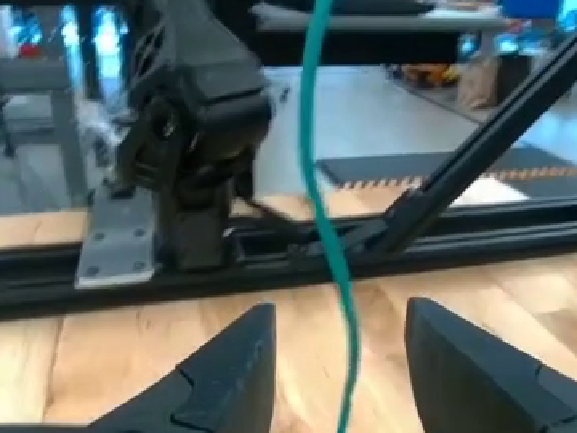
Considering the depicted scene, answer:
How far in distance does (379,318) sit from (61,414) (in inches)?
7.96

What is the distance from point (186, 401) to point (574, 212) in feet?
1.647

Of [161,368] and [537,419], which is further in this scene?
[161,368]

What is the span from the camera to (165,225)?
1.168 feet

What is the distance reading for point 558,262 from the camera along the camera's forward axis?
426 mm

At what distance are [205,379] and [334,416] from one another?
0.221 m

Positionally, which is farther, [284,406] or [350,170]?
[350,170]

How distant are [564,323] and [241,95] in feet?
0.866

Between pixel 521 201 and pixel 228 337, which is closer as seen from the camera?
pixel 228 337

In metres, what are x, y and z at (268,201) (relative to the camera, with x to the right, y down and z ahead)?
(-0.021, -0.015, 0.543)

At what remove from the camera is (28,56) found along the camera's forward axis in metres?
1.735

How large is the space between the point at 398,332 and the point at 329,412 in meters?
0.088

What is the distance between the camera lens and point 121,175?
0.349 metres

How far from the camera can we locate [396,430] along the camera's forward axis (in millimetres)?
262

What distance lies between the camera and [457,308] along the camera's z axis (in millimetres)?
363

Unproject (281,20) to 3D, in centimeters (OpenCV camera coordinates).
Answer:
(-0.9, -25.3, 67.9)

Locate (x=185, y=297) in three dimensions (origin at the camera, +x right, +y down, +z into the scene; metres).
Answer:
(-0.073, 0.058, 0.368)

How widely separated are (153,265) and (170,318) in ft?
0.140

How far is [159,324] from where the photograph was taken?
34.4 centimetres

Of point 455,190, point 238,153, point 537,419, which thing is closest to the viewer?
point 537,419

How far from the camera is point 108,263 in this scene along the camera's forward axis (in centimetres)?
36.7

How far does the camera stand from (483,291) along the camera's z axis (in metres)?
0.386

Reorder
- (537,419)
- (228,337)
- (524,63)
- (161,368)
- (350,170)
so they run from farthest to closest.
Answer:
1. (524,63)
2. (350,170)
3. (161,368)
4. (228,337)
5. (537,419)
